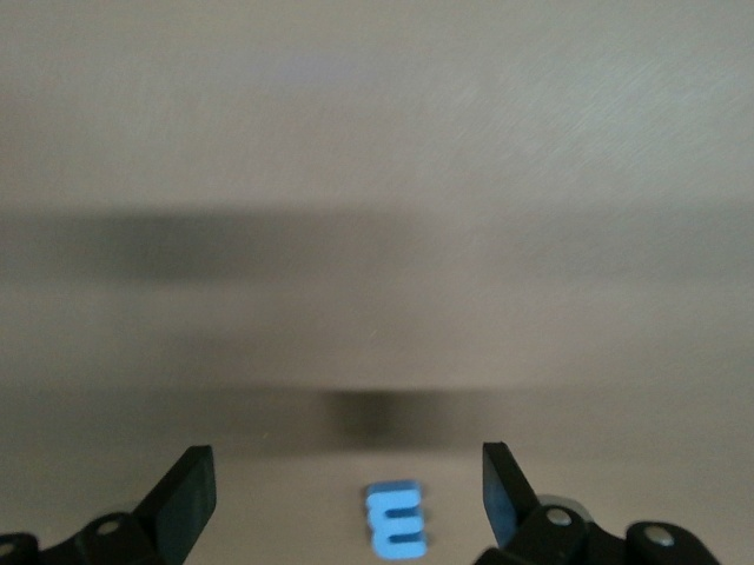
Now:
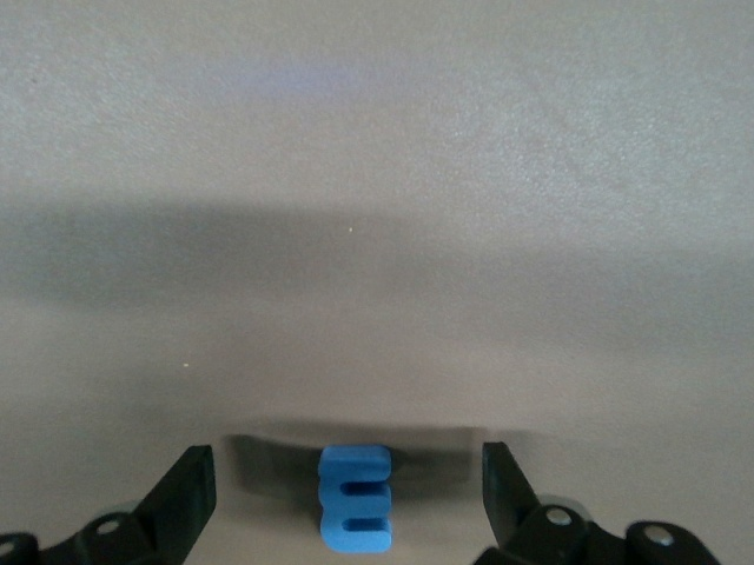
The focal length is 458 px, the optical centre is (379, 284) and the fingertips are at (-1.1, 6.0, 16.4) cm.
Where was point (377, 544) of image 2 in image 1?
[415, 551]
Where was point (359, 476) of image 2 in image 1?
[398, 505]
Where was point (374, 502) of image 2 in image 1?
[410, 521]
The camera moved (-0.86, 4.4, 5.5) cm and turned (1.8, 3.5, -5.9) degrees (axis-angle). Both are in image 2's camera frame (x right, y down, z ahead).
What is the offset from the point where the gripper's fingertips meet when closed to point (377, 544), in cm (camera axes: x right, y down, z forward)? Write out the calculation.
Match in image 1: (415, 551)
Lens distortion: small
With the camera's turn undone = (415, 551) rotated by (-1.8, -3.5, 5.9) degrees = (359, 571)
Shift in y = 571 - 544 = 27 px
Pixels from centre = 571 - 284 = 287 px
Depth = (focal length * move down - pixels from centre * move ahead) / shift = (458 * 4.4 - 287 * 5.5) / 27 = (2015.2 - 1578.5) / 27 = 436.7 / 27 = 16.2 cm
Right of the camera = (x - centre x) * depth / focal length = (377 - 379) * 16.2 / 458 = -0.1 cm
Down from the camera = (y - centre y) * depth / focal length = (544 - 284) * 16.2 / 458 = 9.2 cm
Offset = (right, down, depth) - fingertips = (-0.1, 9.2, 16.2) - (-1.1, 6.0, 16.4) = (1.0, 3.2, -0.2) cm
Between the fingers? no
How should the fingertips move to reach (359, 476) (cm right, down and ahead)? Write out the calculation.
Match in image 1: (398, 505)
Lens distortion: small
With the camera's turn undone = (398, 505) rotated by (-1.8, -3.5, 5.9) degrees = (346, 523)
Shift in y = 523 - 476 = 47 px
Pixels from centre = 523 - 284 = 239 px
Depth = (focal length * move down - pixels from centre * move ahead) / shift = (458 * 4.4 - 239 * 5.5) / 47 = (2015.2 - 1314.5) / 47 = 700.7 / 47 = 14.9 cm
Right of the camera = (x - centre x) * depth / focal length = (359 - 379) * 14.9 / 458 = -0.7 cm
Down from the camera = (y - centre y) * depth / focal length = (476 - 284) * 14.9 / 458 = 6.2 cm
Offset = (right, down, depth) - fingertips = (-0.7, 6.2, 14.9) - (-1.1, 6.0, 16.4) = (0.4, 0.2, -1.5) cm
Between the fingers? yes
